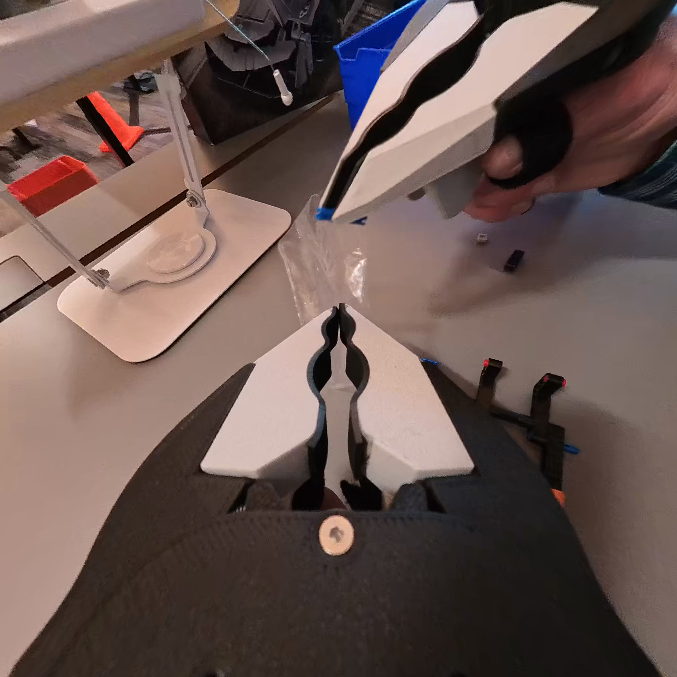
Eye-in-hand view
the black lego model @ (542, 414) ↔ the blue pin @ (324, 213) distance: 17.2 cm.
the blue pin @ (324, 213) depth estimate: 12.1 cm.
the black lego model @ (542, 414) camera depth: 17.4 cm.
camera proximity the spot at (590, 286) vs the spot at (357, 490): The spot at (357, 490).
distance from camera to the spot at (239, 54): 40.5 cm.
